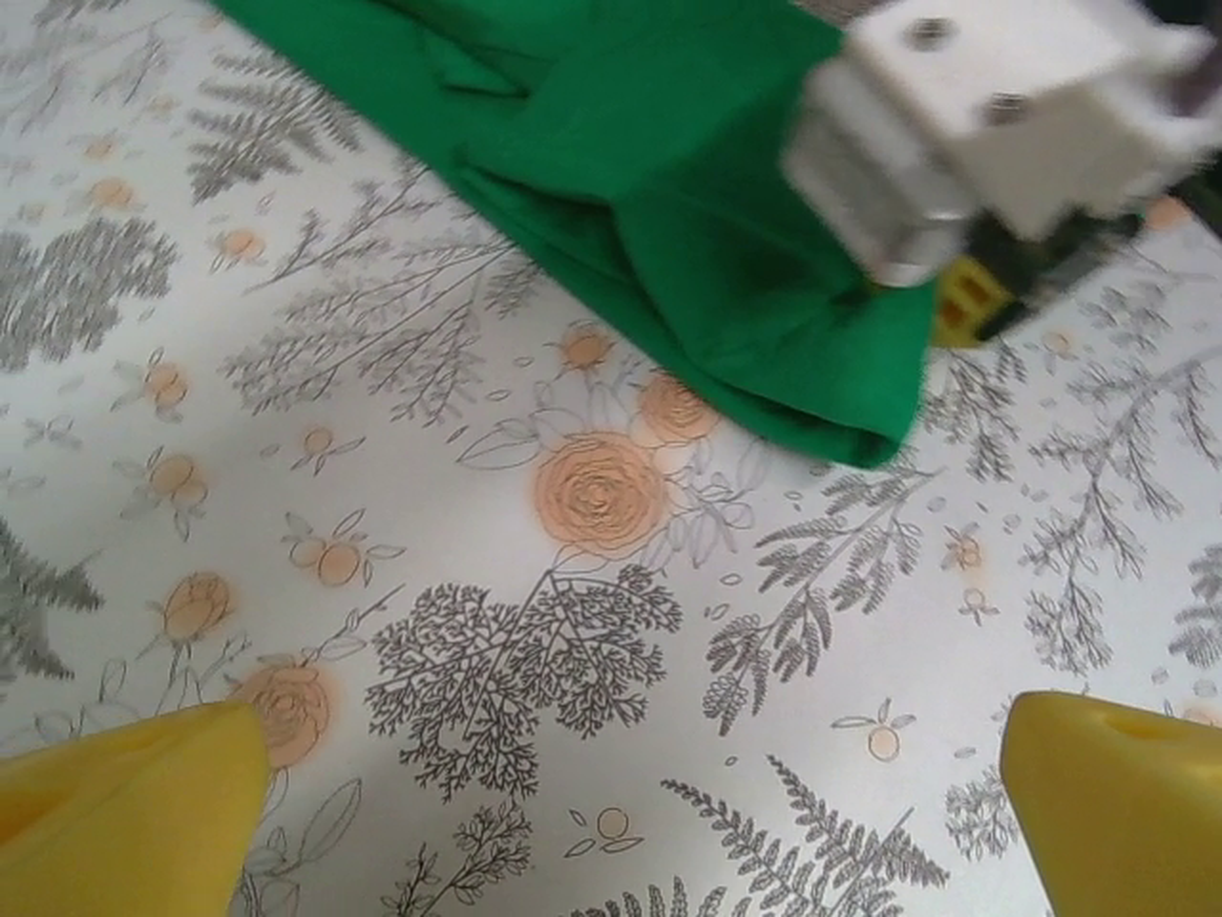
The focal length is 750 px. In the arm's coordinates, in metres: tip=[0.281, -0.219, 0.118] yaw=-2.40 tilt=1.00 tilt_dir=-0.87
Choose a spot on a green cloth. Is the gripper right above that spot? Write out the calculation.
Green cloth: at (608, 128)
Where the gripper would land: (607, 820)
Offset right in the picture ≈ -0.001 m
Offset up in the picture ≈ 0.224 m
Picture right, in the arm's axes = (cos(yaw), sin(yaw)) = (cos(-2.40), sin(-2.40)) = (-0.737, -0.675)
Picture up, in the arm's axes = (-sin(yaw), cos(yaw)) = (0.675, -0.737)
Move = offset right · picture right + offset up · picture up = -0.001 · (-0.737, -0.675) + 0.224 · (0.675, -0.737) = (0.152, -0.164) m
Target = tip + move = (0.281, -0.219) + (0.152, -0.164) = (0.433, -0.383) m
Length of the move = √(0.152² + (-0.164)²) = 0.224 m
Lined up (within 0.02 m)? 0.224 ≥ 0.02, so no
